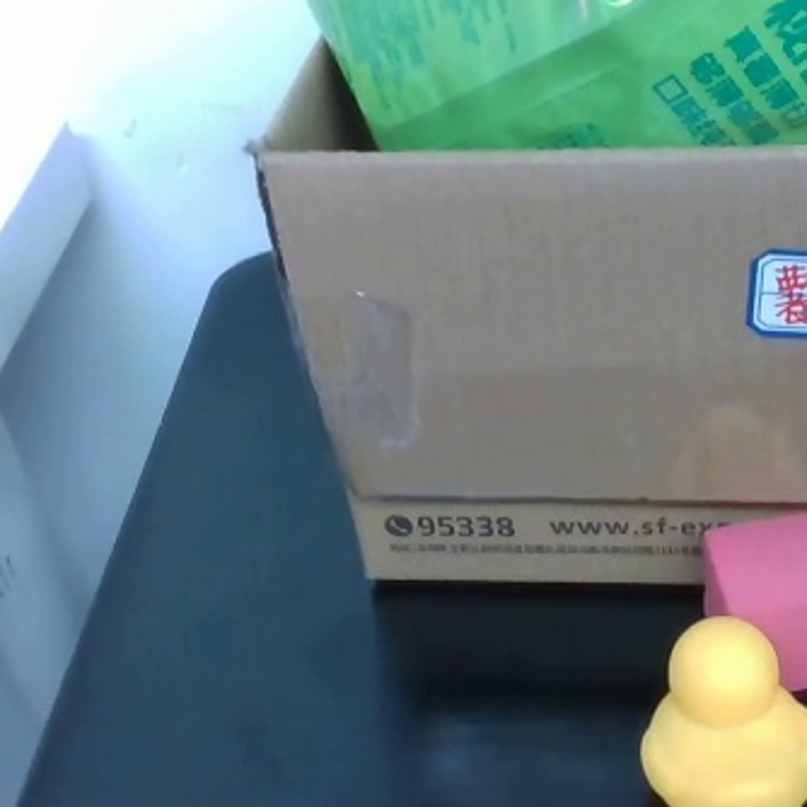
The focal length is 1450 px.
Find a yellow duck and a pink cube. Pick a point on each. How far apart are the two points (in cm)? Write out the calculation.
Yellow duck: pixel (728, 750), depth ≈ 36.4 cm
Pink cube: pixel (776, 573), depth ≈ 39.2 cm
Gap across the image ≈ 4.5 cm
Depth gap = 39.2 - 36.4 = 2.8 cm
Straight-line distance = sqrt(gap across the image^2 + depth gap^2) = sqrt(4.5^2 + 2.8^2) = 5.3 cm
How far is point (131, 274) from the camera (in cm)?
61.7
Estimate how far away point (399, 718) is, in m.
0.406
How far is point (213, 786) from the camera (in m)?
0.391
